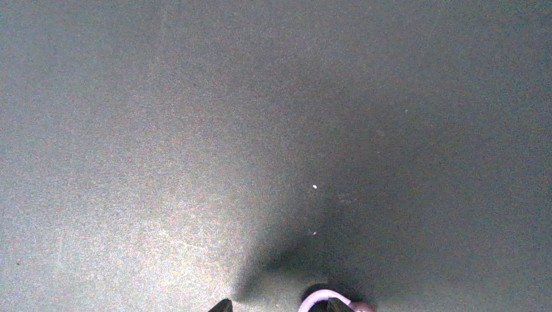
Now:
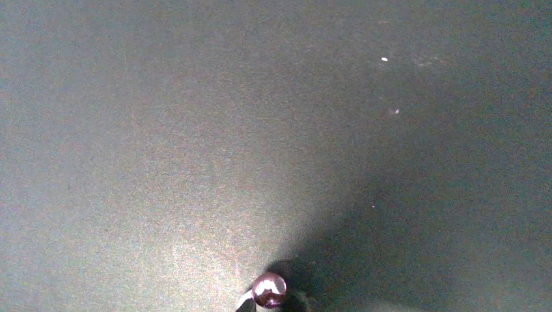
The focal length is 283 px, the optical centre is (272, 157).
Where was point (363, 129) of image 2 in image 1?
[283, 238]
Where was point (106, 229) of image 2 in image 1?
[17, 263]
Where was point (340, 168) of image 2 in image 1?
[256, 266]
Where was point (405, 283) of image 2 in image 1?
out of view
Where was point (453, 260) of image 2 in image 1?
out of view
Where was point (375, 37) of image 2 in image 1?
[311, 165]
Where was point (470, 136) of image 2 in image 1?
[366, 268]
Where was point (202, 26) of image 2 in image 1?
[159, 100]
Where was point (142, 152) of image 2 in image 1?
[74, 199]
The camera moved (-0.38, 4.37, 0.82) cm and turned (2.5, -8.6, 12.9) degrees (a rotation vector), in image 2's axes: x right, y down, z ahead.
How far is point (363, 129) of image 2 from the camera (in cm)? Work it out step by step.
Same point in image 1: (283, 238)
Lens distortion: small
With the camera's turn undone = (283, 238) rotated by (-2.5, 8.6, -12.9) degrees = (346, 244)
Disparity in y = 244 - 129 = 115 px
Pixels from centre = 244 - 157 = 87 px
Depth = (focal length * move down - pixels from centre * move ahead) / disparity = (283 * 4.37 - 87 * 0.82) / 115 = (1236.71 - 71.34) / 115 = 1165.37 / 115 = 10.1 cm
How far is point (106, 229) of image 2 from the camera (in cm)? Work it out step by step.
Same point in image 1: (17, 263)
Lens distortion: small
With the camera's turn undone = (17, 263) rotated by (-2.5, 8.6, -12.9) degrees = (108, 311)
Disparity in y = 311 - 229 = 82 px
Pixels from centre = 311 - 157 = 154 px
Depth = (focal length * move down - pixels from centre * move ahead) / disparity = (283 * 4.37 - 154 * 0.82) / 82 = (1236.71 - 126.28) / 82 = 1110.43 / 82 = 13.5 cm
